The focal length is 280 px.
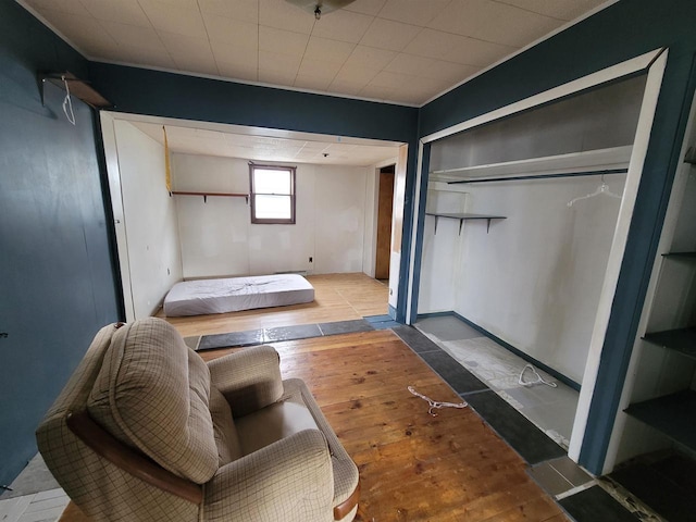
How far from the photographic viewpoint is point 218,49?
1965 mm

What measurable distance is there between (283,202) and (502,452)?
5.05 meters

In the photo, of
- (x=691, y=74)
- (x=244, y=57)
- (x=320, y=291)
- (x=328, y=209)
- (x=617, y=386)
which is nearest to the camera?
(x=691, y=74)

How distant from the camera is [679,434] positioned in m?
1.25

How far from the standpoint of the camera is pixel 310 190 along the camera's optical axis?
5609mm

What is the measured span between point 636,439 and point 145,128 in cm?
496

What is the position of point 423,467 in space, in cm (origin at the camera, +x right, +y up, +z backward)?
(42, -113, -154)

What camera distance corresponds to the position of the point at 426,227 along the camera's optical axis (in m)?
3.44

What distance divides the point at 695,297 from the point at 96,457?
249 cm

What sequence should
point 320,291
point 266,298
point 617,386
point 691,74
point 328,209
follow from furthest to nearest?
point 328,209 → point 320,291 → point 266,298 → point 617,386 → point 691,74

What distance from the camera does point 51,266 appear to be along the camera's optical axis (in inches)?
66.8

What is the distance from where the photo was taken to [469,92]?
2.32 m

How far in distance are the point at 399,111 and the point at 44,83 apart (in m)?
2.75

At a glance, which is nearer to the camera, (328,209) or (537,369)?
(537,369)

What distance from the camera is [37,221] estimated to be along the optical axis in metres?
1.60

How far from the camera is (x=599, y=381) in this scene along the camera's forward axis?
4.80 ft

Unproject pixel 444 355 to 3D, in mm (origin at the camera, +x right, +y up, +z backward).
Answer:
(936, -914, -2717)

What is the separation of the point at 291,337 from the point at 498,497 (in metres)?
2.13

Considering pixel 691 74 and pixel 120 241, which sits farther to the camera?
pixel 120 241

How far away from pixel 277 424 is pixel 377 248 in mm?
4565

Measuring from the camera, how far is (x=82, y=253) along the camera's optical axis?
201cm

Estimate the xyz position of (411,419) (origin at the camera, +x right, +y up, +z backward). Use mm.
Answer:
(429, -1066, -1883)

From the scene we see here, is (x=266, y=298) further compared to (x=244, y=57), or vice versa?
(x=266, y=298)
